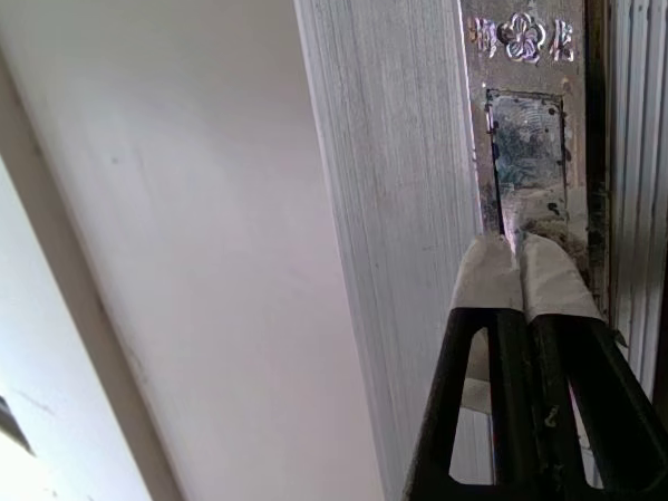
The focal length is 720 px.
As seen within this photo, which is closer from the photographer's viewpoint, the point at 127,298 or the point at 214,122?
the point at 214,122

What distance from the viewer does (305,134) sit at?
1.471 feet

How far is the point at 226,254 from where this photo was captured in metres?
0.577

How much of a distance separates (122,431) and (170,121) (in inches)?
19.64

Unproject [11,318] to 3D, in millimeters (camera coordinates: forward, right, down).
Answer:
(928, -376, 82)

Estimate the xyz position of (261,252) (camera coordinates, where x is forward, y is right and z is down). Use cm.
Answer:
(54.4, -5.0, 0.2)

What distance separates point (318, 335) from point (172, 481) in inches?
20.59

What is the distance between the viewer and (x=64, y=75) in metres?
0.599

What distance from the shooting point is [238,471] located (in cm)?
80.3

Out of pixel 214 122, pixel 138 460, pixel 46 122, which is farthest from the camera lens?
pixel 138 460

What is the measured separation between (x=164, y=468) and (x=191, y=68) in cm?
61.9

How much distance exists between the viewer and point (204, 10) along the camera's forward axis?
0.452 metres

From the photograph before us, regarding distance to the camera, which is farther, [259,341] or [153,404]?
[153,404]

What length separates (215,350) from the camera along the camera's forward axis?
0.676m

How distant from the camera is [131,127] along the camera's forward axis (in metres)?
0.574

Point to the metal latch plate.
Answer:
[531,111]

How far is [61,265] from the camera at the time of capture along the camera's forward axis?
31.13 inches

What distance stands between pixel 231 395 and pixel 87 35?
1.099 ft
